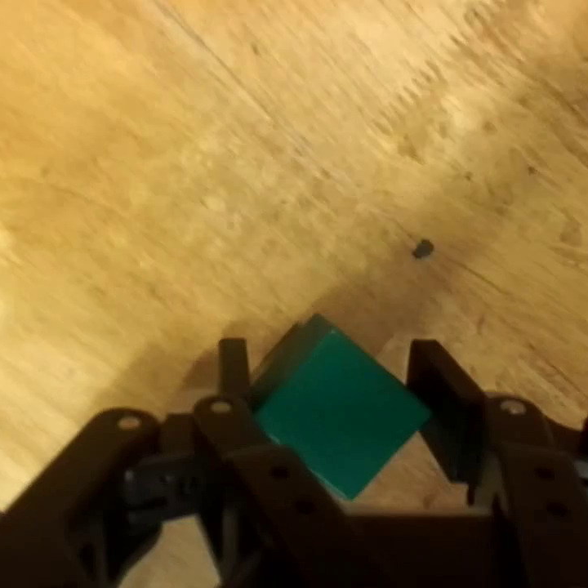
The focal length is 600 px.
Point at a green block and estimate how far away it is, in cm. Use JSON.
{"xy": [338, 411], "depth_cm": 15.1}
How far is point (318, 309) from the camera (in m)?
0.182
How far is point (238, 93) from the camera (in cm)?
17.6
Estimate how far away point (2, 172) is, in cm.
17.9
